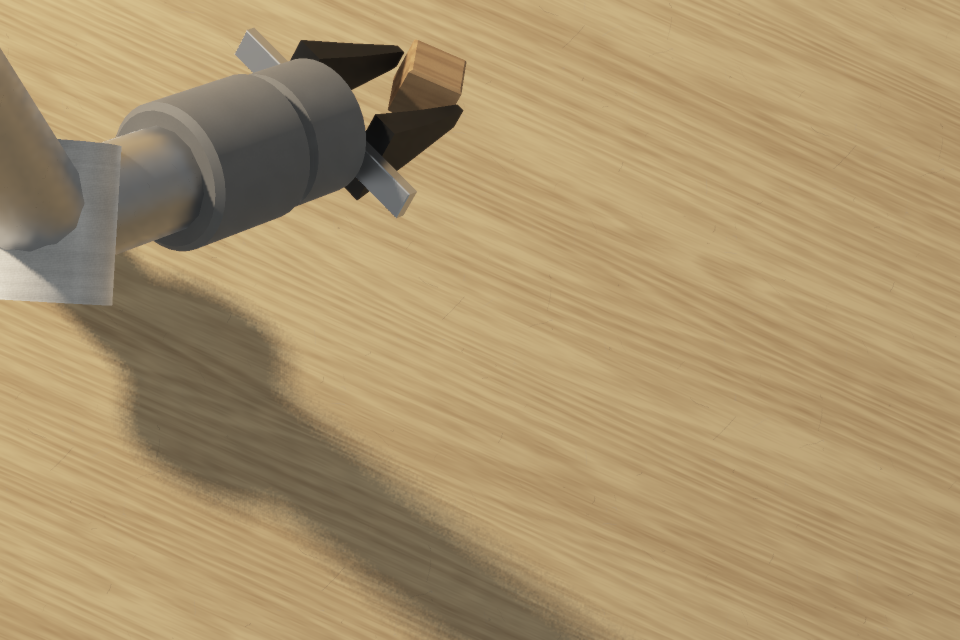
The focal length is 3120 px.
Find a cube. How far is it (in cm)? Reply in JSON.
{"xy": [426, 79], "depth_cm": 141.4}
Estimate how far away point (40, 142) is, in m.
1.172
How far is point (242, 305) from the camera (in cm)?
175.4
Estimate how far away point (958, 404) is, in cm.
175.4
